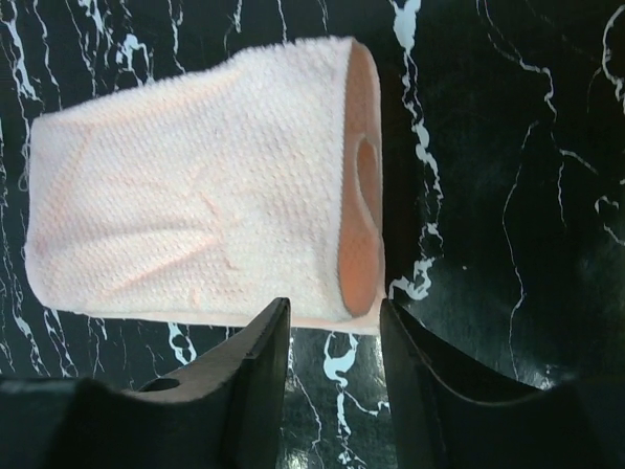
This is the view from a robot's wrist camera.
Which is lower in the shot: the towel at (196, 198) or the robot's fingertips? the robot's fingertips
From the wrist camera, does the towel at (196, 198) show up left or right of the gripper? left
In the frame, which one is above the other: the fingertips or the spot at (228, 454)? the fingertips
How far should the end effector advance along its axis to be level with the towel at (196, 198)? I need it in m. 0.094
